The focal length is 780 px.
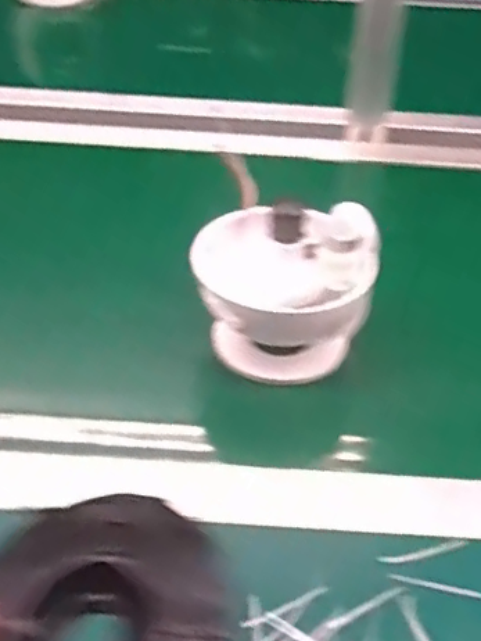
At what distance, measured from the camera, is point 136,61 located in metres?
1.316

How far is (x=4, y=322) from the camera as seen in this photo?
1.205 metres

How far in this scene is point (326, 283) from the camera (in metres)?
0.507

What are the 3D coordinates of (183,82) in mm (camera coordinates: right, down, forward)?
(-99, -416, 1361)

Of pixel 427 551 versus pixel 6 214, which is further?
pixel 6 214

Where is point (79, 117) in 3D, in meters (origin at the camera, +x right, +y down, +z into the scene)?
(-0.193, -0.244, 0.942)

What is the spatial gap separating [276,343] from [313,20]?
0.937 meters

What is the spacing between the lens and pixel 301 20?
4.276 ft

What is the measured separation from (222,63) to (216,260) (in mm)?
923

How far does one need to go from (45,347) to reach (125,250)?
206 millimetres

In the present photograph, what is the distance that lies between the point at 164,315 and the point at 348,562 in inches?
36.28

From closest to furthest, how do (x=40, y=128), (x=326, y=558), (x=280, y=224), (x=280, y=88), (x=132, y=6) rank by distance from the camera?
(x=326, y=558) < (x=280, y=224) < (x=40, y=128) < (x=132, y=6) < (x=280, y=88)

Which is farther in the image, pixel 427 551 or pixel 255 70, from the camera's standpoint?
pixel 255 70

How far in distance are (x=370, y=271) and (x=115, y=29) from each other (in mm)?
914

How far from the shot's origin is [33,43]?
1.249 meters

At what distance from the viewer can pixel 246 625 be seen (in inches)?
15.28

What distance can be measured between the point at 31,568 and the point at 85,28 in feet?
3.668

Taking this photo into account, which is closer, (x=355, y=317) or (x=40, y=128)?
(x=355, y=317)

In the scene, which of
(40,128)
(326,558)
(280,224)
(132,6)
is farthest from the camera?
(132,6)

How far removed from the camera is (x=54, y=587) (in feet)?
0.910

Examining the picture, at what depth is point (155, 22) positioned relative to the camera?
4.193 ft

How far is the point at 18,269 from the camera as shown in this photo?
47.07 inches

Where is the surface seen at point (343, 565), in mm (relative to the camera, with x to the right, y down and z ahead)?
(55, 131, 418)
